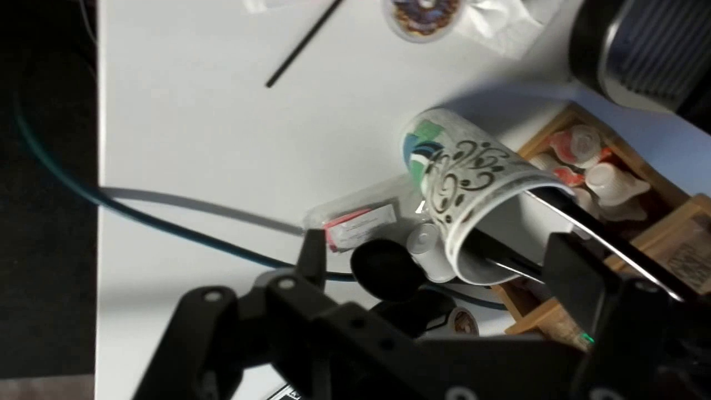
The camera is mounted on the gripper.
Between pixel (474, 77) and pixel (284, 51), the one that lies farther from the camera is pixel (474, 77).
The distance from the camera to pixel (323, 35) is 26.5 centimeters.
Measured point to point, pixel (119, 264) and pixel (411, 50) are 29.8 centimeters apart.
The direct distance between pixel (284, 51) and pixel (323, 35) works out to 2.7 centimeters.
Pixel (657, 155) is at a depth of 44.4 centimeters.
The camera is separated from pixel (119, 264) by 35.0 centimeters.
